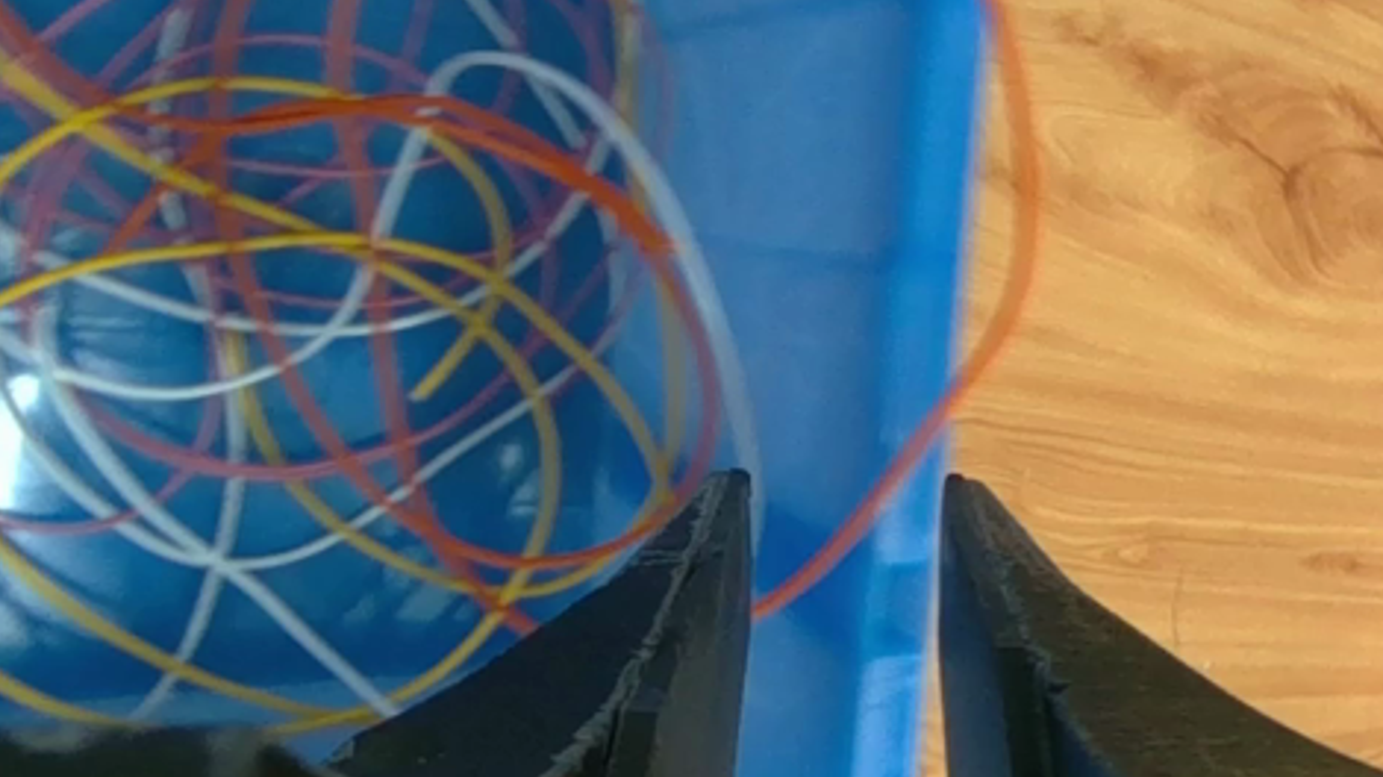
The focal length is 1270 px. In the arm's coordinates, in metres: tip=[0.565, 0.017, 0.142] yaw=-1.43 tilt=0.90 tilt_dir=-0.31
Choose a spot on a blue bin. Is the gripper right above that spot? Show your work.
Blue bin: at (810, 1)
Spot straight below the gripper: (556, 388)
Offset right in the image ≈ 0.018 m
Offset up in the image ≈ 0.066 m
Image right, in the arm's axes = (cos(yaw), sin(yaw)) = (cos(-1.43), sin(-1.43)) = (0.140, -0.990)
Image up, in the arm's axes = (-sin(yaw), cos(yaw)) = (0.990, 0.140)
Move = offset right × image right + offset up × image up = 0.018 × (0.140, -0.990) + 0.066 × (0.990, 0.140) = (0.068, -0.009) m
Target = tip + move = (0.565, 0.017) + (0.068, -0.009) = (0.633, 0.008) m
Length of the move = √(0.068² + (-0.009)²) = 0.069 m
Lined up (within 0.02 m)? 0.069 ≥ 0.02, so no
